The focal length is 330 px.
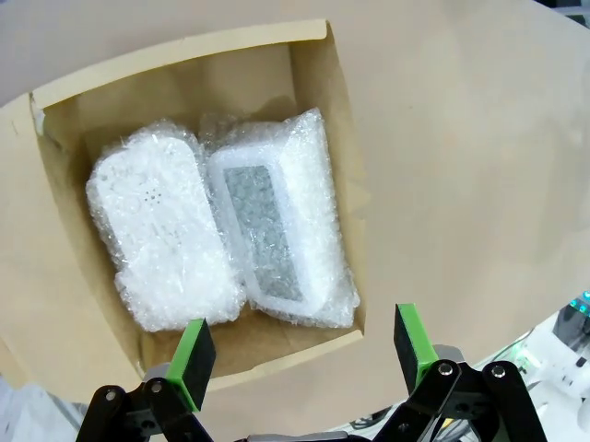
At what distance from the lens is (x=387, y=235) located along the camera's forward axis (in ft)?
1.13

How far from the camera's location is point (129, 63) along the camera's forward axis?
14.8cm

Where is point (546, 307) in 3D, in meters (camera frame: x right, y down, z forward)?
(0.509, 0.165, 0.540)

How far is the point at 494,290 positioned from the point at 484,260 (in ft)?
0.25

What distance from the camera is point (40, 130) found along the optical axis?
14.6 cm

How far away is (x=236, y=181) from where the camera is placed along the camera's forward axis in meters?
0.21

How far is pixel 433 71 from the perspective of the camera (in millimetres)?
297

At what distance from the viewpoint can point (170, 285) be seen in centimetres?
21.7

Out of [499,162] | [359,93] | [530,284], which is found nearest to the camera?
[359,93]

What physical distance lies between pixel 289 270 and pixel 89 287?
0.14 meters

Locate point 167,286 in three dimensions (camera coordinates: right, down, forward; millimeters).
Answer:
(-90, 42, 217)

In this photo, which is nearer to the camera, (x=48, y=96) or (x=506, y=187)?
(x=48, y=96)

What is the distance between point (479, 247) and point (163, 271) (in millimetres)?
382

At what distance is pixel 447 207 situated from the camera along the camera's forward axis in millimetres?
359

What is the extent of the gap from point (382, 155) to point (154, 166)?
0.21 meters

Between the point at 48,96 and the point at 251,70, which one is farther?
the point at 251,70

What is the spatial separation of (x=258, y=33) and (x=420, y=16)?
20.9 centimetres

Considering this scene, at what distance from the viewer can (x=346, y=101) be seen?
20.2 cm

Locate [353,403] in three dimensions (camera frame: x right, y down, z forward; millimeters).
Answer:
(80, 254, 431)

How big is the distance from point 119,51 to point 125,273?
171 millimetres

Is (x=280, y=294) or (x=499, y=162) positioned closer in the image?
(x=280, y=294)

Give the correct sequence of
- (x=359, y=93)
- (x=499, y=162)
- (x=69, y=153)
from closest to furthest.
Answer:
1. (x=69, y=153)
2. (x=359, y=93)
3. (x=499, y=162)

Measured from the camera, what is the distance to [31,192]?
6.19 inches
